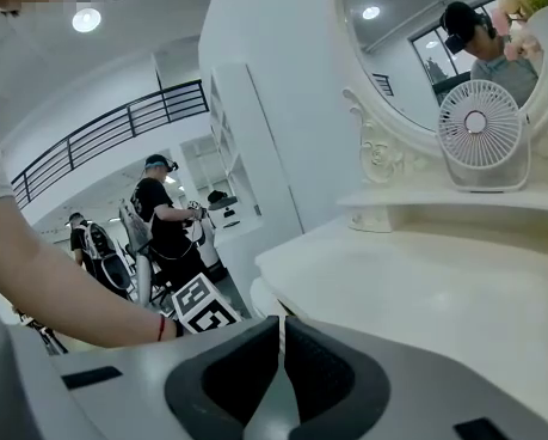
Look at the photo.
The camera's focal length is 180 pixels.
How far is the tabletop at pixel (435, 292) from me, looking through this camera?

The camera is 0.184 meters from the tabletop at pixel (435, 292).

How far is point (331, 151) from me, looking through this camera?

The camera is 0.672 meters from point (331, 151).

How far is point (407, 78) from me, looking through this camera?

The camera is 0.317 meters from point (407, 78).

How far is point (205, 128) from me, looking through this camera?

The camera is 3.118 meters from point (205, 128).

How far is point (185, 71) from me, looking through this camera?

The camera is 3.147 meters from point (185, 71).

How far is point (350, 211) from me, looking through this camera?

The camera is 0.493 meters from point (350, 211).

